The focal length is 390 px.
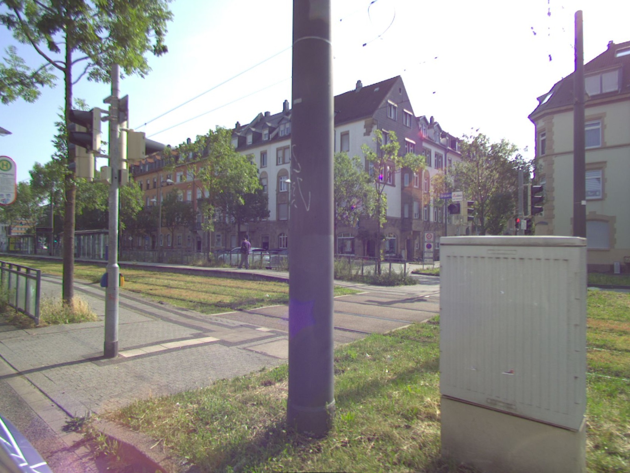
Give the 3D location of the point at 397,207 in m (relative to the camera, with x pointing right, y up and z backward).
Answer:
(9.31, 3.20, -44.37)

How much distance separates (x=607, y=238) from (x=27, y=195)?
57763 millimetres

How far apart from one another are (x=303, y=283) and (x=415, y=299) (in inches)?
199

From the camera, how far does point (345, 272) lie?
53.8 feet

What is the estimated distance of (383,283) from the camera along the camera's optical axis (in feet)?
50.0

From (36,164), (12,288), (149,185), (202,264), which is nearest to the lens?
(12,288)

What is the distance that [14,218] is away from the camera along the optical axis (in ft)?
188

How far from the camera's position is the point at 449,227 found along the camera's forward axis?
54.9 m

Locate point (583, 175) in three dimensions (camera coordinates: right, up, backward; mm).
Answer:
(7936, 1751, -11535)

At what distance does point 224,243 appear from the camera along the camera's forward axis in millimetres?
57864

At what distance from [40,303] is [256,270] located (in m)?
14.0

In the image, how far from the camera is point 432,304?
10872 mm

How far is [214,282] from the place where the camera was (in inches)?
681

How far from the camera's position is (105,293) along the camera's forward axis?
11217 mm

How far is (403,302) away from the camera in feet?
35.8

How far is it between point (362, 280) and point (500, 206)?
35.6 ft

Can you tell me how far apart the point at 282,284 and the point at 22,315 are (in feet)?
30.3

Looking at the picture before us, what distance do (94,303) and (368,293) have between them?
26.8 feet

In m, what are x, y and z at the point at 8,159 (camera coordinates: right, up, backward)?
(-8.89, 2.16, -11.46)

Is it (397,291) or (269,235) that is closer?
(397,291)

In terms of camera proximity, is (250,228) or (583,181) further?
(250,228)

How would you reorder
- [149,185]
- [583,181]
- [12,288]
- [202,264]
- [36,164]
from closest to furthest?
[12,288], [583,181], [202,264], [36,164], [149,185]
